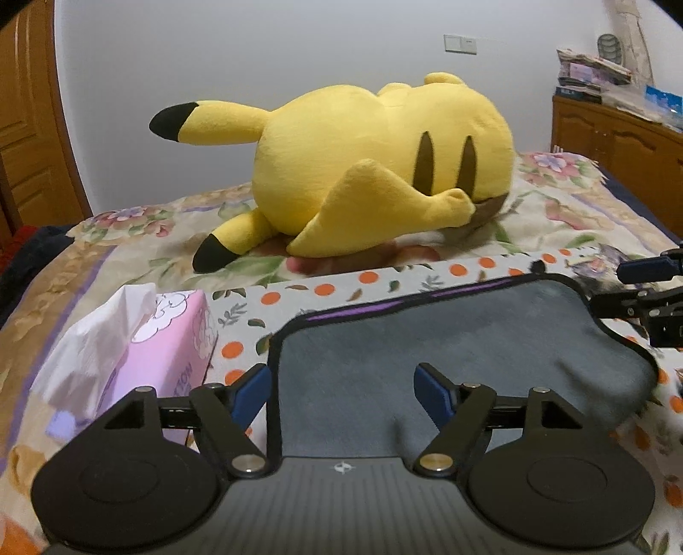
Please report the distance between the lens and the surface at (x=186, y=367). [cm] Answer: 20.9
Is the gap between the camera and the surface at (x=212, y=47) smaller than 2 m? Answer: Yes.
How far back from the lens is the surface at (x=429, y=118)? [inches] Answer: 14.3
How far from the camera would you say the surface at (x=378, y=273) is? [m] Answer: 0.346
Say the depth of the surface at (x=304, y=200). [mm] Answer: 363
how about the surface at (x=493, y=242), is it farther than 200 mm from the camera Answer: Yes.
